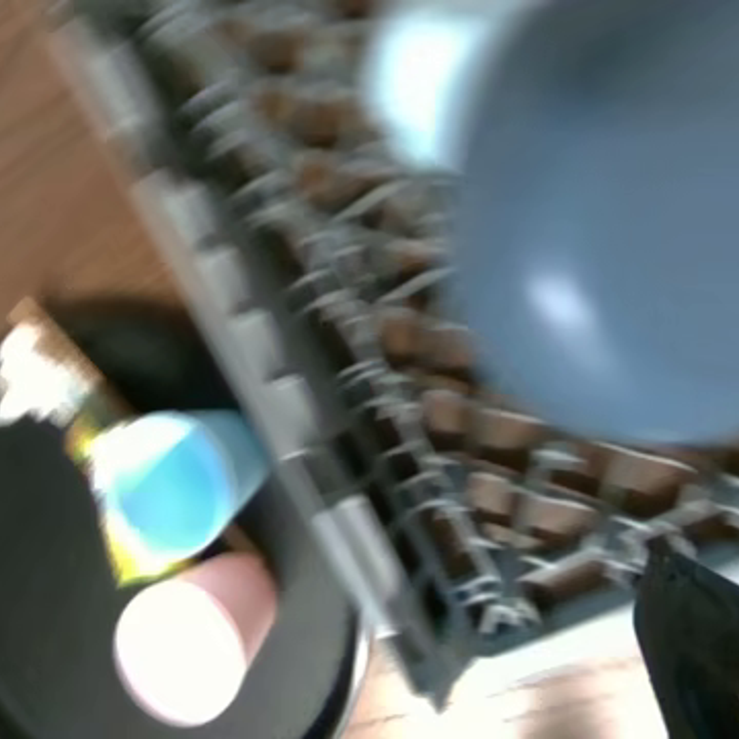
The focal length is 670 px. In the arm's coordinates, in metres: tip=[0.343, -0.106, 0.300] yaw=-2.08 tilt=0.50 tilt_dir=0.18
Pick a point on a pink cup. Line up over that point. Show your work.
Pink cup: pixel (196, 618)
Where the gripper would land: (473, 401)
Gap right in the picture ~ -0.138 m
Gap up in the picture ~ -0.116 m
Picture right, in the arm's axes = (cos(yaw), sin(yaw)) = (cos(-2.08), sin(-2.08)) = (-0.487, -0.873)
Picture up, in the arm's axes = (-sin(yaw), cos(yaw)) = (0.873, -0.487)
Move = gap right * picture right + gap up * picture up = -0.138 * (-0.487, -0.873) + (-0.116) * (0.873, -0.487) = (-0.034, 0.177) m
Goal = tip + move = (0.343, -0.106) + (-0.034, 0.177) = (0.309, 0.071) m
Length of the move = sqrt((-0.034)**2 + 0.177**2) = 0.180 m
Lined up before moving (within 0.02 m)? 0.180 >= 0.02, so no
